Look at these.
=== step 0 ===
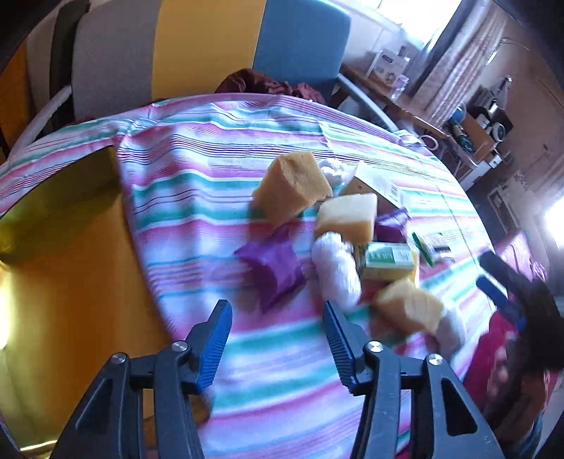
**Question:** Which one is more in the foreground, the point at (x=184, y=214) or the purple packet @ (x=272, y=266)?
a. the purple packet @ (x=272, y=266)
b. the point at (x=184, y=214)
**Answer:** a

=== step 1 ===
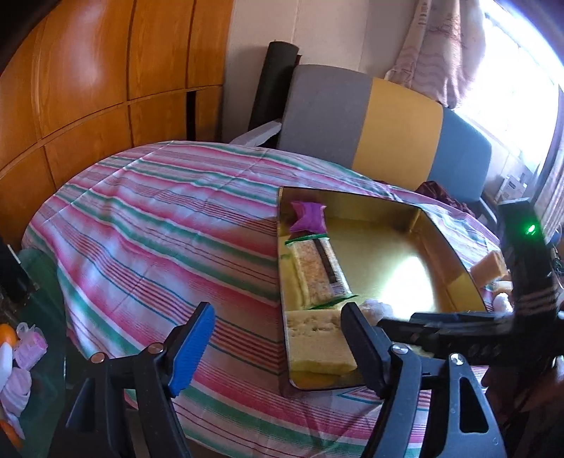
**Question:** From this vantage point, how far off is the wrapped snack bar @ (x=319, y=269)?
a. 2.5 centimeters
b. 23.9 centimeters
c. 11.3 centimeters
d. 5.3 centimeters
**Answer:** b

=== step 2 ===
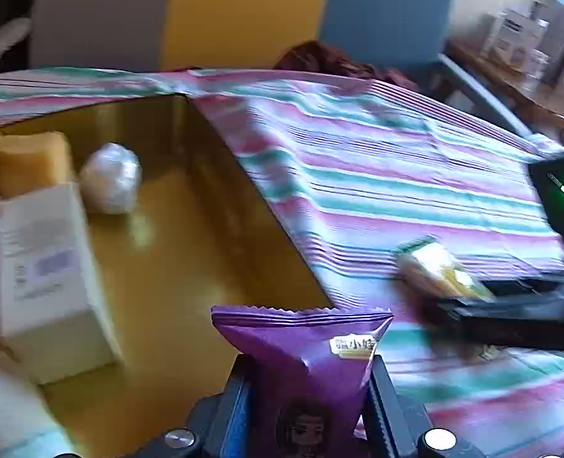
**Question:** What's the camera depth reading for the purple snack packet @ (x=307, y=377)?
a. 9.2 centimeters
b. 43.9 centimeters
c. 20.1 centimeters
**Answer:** a

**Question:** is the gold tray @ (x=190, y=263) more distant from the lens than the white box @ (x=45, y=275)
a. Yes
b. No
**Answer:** a

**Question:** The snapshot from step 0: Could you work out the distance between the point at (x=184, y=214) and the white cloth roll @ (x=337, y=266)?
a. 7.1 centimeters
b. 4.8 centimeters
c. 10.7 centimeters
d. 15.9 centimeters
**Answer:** d

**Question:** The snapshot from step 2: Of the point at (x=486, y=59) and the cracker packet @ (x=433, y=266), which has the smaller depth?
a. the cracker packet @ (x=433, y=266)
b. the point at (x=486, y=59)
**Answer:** a

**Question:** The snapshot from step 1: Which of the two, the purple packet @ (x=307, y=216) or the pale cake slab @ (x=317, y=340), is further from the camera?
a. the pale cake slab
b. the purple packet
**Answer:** b

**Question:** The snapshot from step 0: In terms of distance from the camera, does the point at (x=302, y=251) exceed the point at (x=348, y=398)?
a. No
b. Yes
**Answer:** b

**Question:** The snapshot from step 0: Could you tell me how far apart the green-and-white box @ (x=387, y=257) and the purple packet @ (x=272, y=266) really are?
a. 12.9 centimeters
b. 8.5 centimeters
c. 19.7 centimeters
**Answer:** a

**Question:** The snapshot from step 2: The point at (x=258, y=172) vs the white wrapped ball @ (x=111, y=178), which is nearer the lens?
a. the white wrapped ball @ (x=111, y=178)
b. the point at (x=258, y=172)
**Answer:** a

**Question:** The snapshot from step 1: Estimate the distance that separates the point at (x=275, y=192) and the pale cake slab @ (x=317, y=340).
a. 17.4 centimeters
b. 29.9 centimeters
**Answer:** b

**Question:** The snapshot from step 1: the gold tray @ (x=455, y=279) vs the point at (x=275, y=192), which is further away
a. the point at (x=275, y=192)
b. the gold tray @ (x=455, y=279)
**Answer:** a

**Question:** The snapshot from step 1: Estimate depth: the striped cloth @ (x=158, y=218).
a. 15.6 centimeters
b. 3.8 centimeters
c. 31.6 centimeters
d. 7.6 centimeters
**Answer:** c

